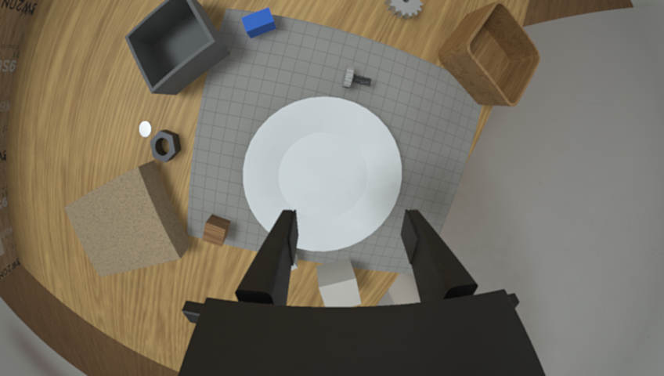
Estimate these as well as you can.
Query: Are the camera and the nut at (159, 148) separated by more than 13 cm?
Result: yes
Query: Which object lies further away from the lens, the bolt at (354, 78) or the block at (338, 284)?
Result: The block.
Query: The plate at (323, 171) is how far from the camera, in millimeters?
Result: Maybe 334 mm.
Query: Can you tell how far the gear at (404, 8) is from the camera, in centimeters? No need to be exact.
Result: Its depth is about 27 cm.
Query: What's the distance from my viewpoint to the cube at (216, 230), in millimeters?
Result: The depth is 313 mm.
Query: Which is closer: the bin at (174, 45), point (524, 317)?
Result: The nearer one is the bin at (174, 45).
